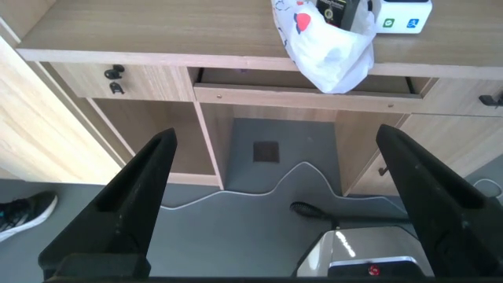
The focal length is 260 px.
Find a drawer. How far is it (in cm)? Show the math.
Pixel: (149, 82)
Edges: (64, 80), (193, 84)
Apparent size = √((193 − 64)² + (84 − 80)²) = 129 px
True size ≈ 27.3 cm
Depth = focal length × true size / apparent size = 260 × 27.3 / 129 = 55.0 cm
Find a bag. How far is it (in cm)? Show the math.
Pixel: (331, 51)
Edges: (323, 16), (323, 92)
Apparent size = 92 − 16 = 76 px
True size ≈ 10.6 cm
Depth = focal length × true size / apparent size = 260 × 10.6 / 76 = 36.3 cm
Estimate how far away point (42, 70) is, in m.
0.518
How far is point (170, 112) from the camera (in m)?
1.075
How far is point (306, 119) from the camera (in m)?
1.175
